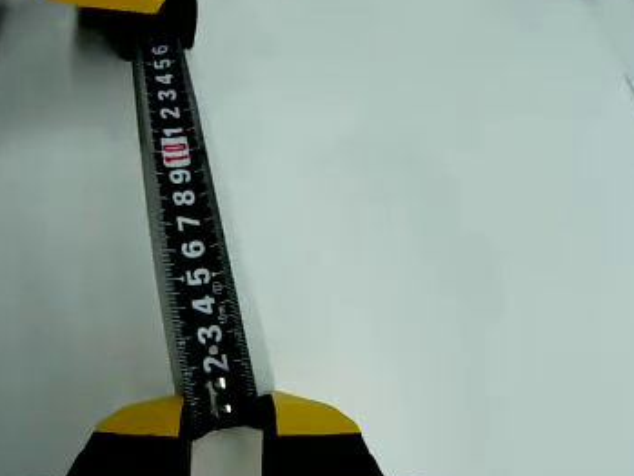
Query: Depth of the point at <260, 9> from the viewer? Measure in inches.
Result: about 6.9 inches
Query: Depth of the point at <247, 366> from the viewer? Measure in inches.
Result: about 4.4 inches
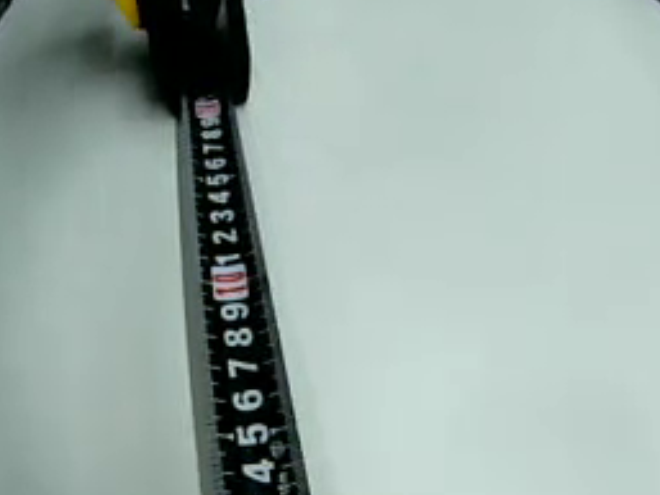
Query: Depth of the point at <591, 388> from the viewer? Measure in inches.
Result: about 6.1 inches
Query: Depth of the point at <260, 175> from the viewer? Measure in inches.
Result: about 8.3 inches
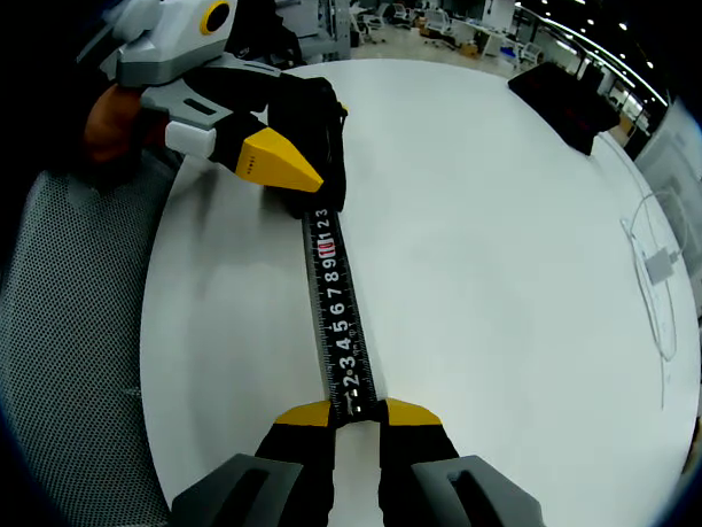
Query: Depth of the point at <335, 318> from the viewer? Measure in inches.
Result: about 4.7 inches
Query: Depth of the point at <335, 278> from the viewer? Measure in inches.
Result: about 5.1 inches
